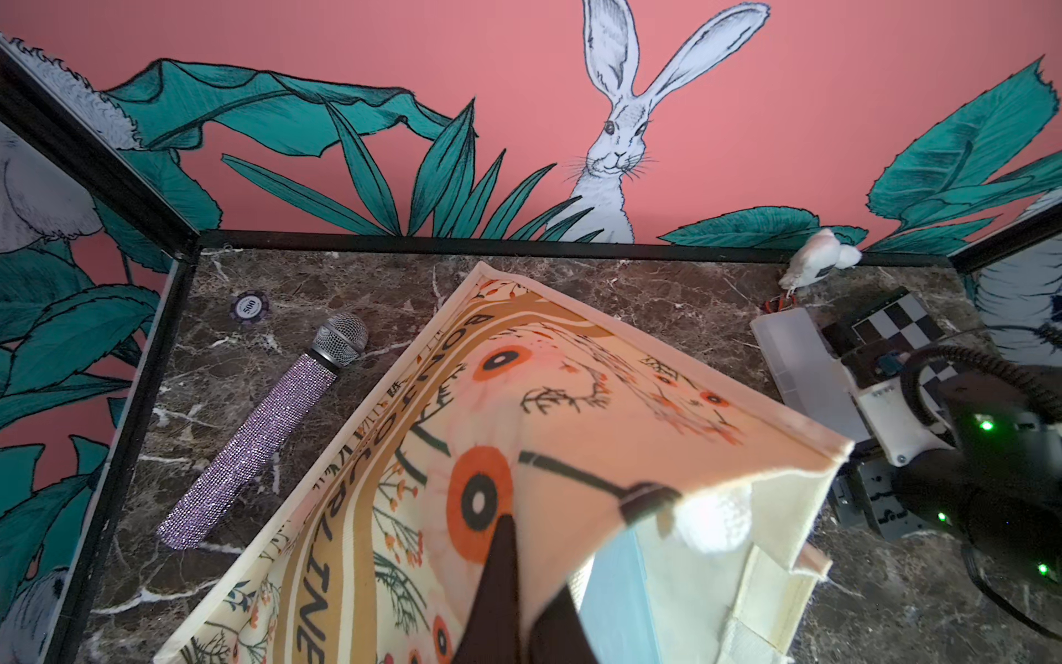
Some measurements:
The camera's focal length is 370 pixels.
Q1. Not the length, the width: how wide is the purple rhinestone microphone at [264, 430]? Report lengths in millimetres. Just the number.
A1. 40

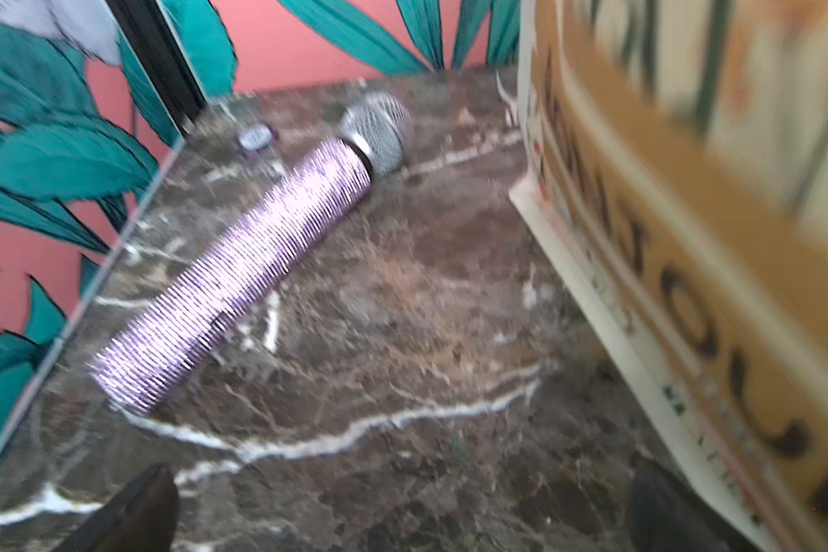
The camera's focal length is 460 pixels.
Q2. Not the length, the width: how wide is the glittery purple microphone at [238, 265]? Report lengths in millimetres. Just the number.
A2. 41

